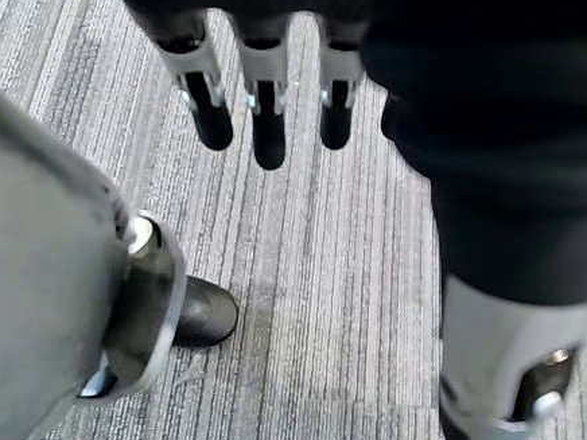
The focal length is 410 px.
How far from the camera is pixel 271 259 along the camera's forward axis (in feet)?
1.471

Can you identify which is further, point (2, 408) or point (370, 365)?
point (370, 365)

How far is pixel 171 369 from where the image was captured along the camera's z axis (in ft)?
1.307

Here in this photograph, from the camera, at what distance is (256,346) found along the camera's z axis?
417mm

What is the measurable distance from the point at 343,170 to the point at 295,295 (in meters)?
0.166

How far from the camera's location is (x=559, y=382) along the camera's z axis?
73 millimetres

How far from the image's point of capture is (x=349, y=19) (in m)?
0.069

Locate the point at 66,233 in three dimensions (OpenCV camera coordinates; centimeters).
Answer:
(-6.8, 0.4, 12.5)

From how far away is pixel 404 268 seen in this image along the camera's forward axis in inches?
18.58

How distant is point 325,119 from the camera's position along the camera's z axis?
0.162 meters

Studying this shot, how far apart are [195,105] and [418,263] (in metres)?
0.383

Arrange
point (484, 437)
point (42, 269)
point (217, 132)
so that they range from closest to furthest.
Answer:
point (484, 437), point (42, 269), point (217, 132)

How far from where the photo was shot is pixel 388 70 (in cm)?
5.8

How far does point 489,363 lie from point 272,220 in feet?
1.298

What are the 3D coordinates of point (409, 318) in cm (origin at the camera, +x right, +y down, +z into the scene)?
(13.3, 11.2, 45.4)

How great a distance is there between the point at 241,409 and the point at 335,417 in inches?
3.79

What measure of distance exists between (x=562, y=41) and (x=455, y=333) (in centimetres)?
5.1

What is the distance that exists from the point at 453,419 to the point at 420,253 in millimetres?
409

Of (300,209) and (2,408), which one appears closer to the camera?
(2,408)

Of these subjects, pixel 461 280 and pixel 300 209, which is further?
pixel 300 209

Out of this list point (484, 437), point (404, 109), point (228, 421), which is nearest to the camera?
point (404, 109)

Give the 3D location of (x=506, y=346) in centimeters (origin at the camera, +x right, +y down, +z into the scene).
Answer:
(3.5, 2.1, 6.5)

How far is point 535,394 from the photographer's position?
0.074m
